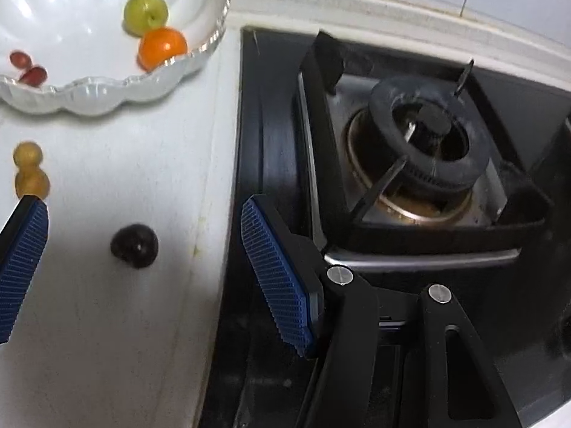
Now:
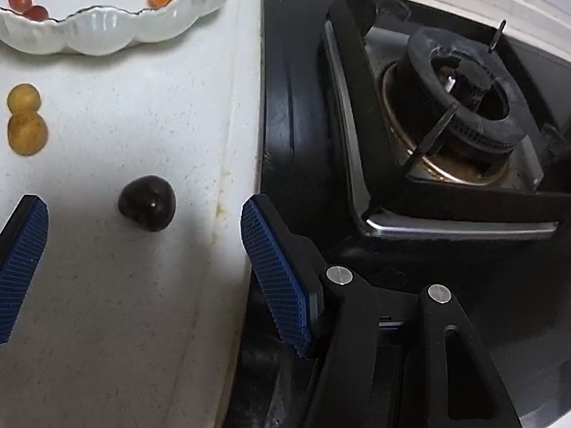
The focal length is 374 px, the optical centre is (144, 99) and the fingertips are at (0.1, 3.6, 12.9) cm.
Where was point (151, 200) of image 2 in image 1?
[137, 244]
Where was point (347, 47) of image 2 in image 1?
[313, 102]
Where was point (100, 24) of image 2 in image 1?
[92, 94]
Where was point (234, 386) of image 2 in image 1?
[207, 397]
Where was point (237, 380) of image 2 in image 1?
[209, 392]
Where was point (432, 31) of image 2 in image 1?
[396, 80]
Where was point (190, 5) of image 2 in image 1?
[172, 70]
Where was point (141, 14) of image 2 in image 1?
[128, 83]
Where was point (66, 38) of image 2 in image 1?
[64, 102]
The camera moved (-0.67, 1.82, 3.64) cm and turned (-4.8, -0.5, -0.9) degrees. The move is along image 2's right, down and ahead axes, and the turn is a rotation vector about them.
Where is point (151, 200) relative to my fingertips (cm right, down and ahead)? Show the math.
In image 1: (137, 244)
Lens distortion: small
With the camera's turn undone = (137, 244) rotated by (4.8, 0.5, 0.9) degrees = (138, 209)
Disparity in x = 138 − 151 = -13 px
Pixels from centre = 138 − 144 = -6 px
Depth = (focal length × move right − pixels from centre × move ahead) / disparity = (374 × (-0.67) − (-6) × 3.64) / (-13) = (-250.58 − (-21.84)) / (-13) = -228.74 / (-13) = 17.6 cm
Right of the camera = (x − centre x) × depth / focal length = (151 − 144) × 17.6 / 374 = 0.3 cm
Down from the camera = (y − centre y) × depth / focal length = (200 − 99) × 17.6 / 374 = 4.8 cm
From the fingertips = (right, down, depth) − fingertips = (0.3, 4.8, 17.6) − (0.1, 3.6, 12.9) = (0.2, 1.2, 4.7) cm
Between the fingers? no
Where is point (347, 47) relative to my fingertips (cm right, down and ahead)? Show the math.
In image 1: (313, 102)
Lens distortion: too large to triangulate
Estimated depth ≈ 23.3 cm
Right of the camera ≈ 14.3 cm
Down from the camera ≈ -3.7 cm
From the fingertips = (right, down, depth) − fingertips = (14.3, -3.7, 23.3) − (0.1, 3.6, 12.9) = (14.2, -7.3, 10.4) cm
Between the fingers? no
